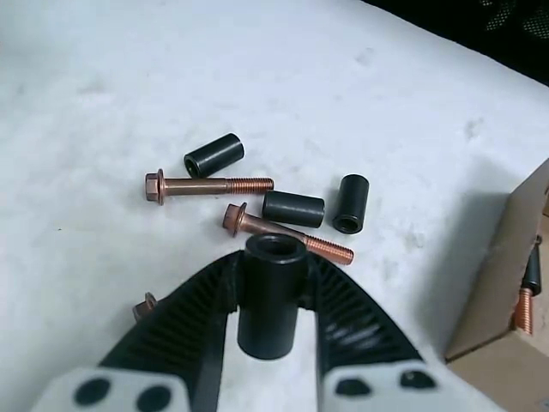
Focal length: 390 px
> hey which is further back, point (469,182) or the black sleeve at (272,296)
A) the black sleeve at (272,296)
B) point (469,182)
B
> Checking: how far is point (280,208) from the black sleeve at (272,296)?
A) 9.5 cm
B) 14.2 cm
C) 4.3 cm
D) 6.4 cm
A
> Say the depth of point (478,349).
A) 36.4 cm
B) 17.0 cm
B
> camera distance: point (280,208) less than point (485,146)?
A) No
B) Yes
B
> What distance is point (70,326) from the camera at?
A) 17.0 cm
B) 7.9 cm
A
